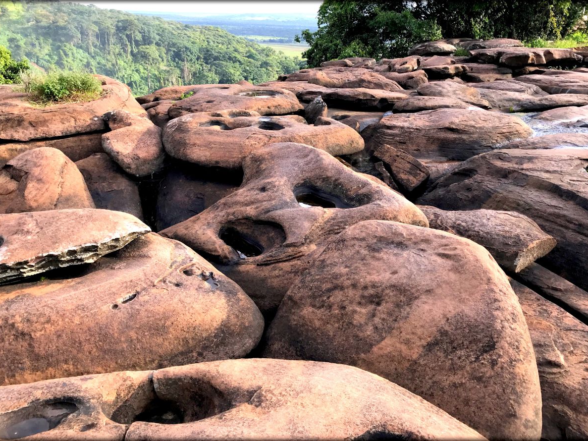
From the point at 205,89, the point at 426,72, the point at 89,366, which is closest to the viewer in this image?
the point at 89,366

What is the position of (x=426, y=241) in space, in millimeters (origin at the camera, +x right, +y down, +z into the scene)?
(1056, 167, 3580)

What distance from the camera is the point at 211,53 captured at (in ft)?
226

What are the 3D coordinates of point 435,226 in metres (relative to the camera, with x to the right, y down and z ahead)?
(1.56, 0.06, 4.96)

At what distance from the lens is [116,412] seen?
261 cm

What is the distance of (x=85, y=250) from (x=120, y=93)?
5984 millimetres

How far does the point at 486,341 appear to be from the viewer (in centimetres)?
288

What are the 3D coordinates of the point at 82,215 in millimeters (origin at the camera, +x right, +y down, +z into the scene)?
(-1799, -40, 3859)

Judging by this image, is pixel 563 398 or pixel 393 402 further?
pixel 563 398

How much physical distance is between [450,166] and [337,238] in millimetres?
4185

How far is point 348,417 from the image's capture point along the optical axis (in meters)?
2.26

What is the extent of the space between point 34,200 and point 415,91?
30.1 ft

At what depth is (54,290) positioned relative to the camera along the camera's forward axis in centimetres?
348

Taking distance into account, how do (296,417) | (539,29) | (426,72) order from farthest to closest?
(539,29) → (426,72) → (296,417)

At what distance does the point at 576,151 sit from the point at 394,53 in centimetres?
1775

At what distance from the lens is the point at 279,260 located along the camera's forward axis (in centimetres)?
438

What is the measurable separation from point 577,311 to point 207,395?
140 inches

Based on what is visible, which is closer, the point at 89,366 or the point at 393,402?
the point at 393,402

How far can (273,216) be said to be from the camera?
4823 millimetres

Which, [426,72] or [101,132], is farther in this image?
[426,72]

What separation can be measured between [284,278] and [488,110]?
7.21m

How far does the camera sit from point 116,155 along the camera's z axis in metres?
6.73

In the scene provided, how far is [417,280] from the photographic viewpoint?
10.7 feet
